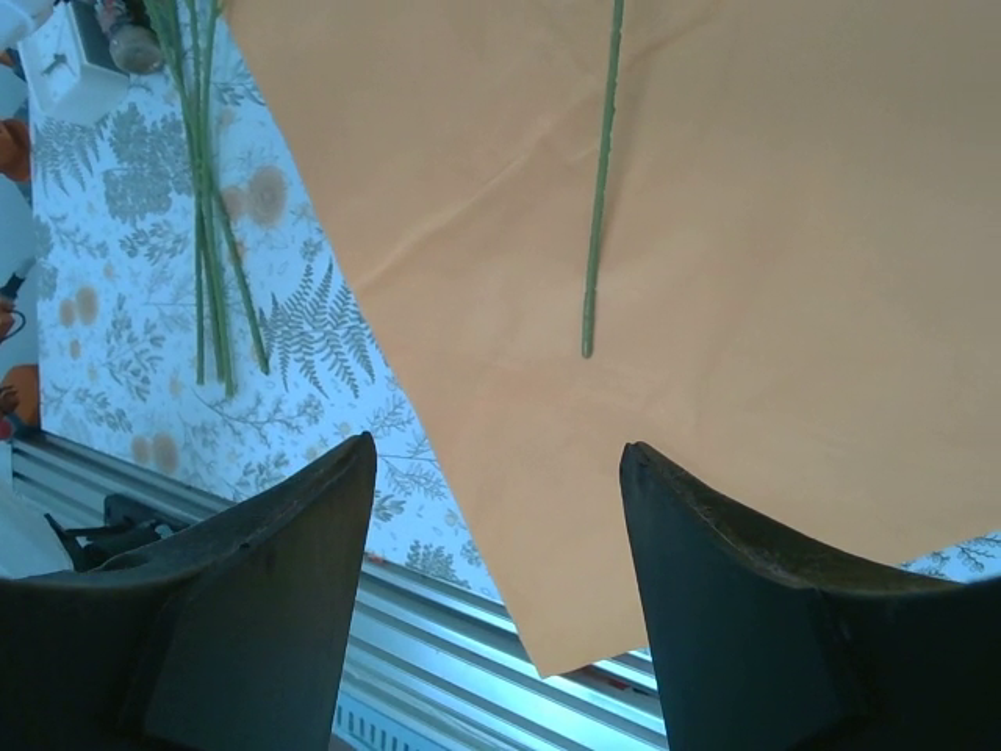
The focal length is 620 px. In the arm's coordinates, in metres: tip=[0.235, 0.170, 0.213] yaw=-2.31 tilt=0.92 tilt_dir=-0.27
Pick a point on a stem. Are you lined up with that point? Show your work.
Stem: pixel (598, 202)
Spot straight below the gripper: (697, 384)
Gap right in the image ~ -0.056 m
Gap up in the image ~ 0.098 m
Image right, in the arm's axes = (cos(yaw), sin(yaw)) = (cos(-2.31), sin(-2.31)) = (-0.674, -0.739)
Image up, in the arm's axes = (-sin(yaw), cos(yaw)) = (0.739, -0.674)
Move = gap right * image right + gap up * image up = -0.056 * (-0.674, -0.739) + 0.098 * (0.739, -0.674) = (0.110, -0.025) m
Target = tip + move = (0.235, 0.170) + (0.110, -0.025) = (0.345, 0.145) m
Length of the move = sqrt(0.110**2 + (-0.025)**2) = 0.113 m
Lined up (within 0.02 m)? 0.113 >= 0.02, so no
